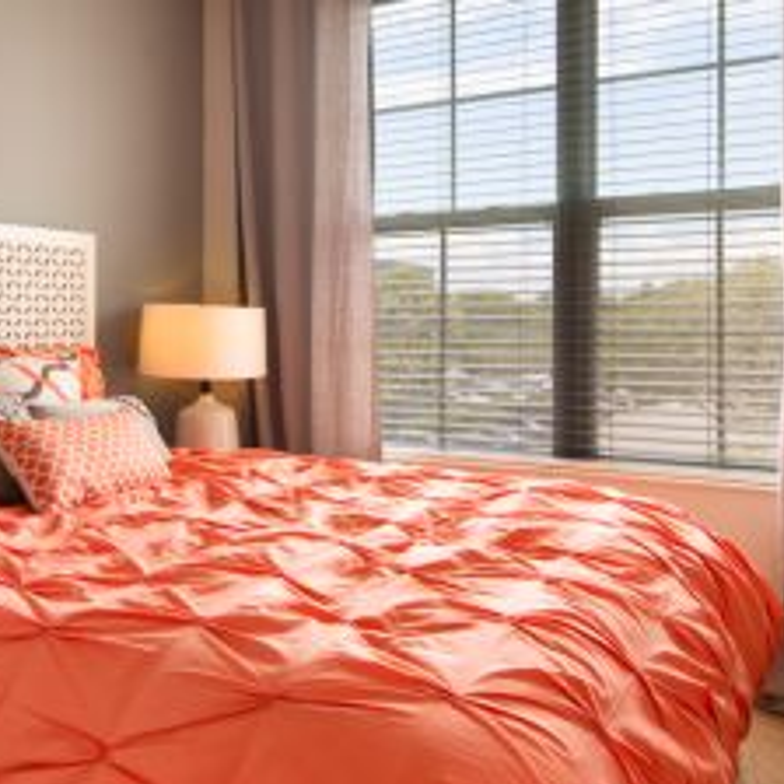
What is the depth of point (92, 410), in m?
2.35
